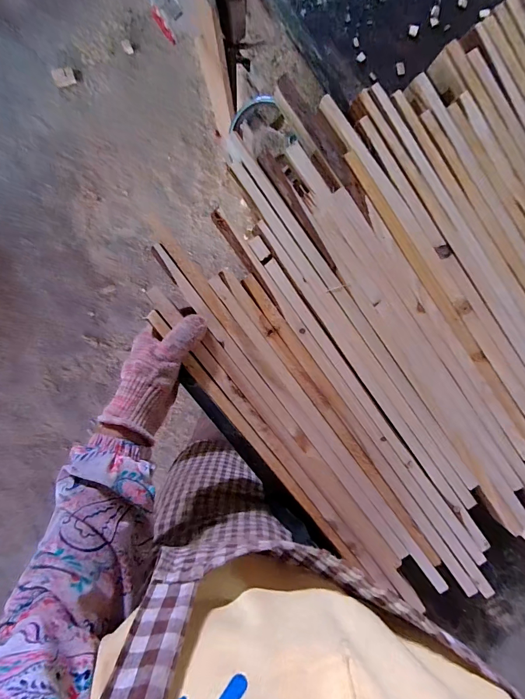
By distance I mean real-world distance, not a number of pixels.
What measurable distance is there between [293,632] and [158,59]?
1.293 m

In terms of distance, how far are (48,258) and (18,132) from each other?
0.353 meters

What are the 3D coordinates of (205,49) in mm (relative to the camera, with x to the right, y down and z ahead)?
(-91, -477, 541)

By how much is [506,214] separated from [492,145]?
0.241 feet

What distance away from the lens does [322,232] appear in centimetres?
37.2

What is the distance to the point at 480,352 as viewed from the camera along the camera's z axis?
1.314 ft

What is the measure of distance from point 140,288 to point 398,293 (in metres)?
0.960

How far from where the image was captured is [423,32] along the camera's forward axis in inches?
15.06

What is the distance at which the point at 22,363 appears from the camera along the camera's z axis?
1.108m

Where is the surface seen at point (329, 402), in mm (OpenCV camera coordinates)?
(79, 62, 401)

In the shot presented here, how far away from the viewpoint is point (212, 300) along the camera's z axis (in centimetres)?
37.5

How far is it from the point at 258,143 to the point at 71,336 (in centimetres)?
96.6

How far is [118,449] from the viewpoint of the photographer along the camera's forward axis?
329 millimetres

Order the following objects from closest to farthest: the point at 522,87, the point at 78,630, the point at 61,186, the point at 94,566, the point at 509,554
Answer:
the point at 78,630 → the point at 94,566 → the point at 522,87 → the point at 509,554 → the point at 61,186

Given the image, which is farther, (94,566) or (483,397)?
(483,397)

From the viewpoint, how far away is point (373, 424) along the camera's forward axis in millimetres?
408

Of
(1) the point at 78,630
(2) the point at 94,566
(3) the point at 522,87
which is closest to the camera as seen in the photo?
(1) the point at 78,630

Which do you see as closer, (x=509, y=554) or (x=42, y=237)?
(x=509, y=554)

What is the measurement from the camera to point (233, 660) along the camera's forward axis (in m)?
0.173

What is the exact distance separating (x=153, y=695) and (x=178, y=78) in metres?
1.268

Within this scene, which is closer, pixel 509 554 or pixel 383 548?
pixel 383 548

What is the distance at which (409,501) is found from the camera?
425 mm

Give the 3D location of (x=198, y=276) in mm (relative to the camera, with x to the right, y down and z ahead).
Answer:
(-69, -80, 372)
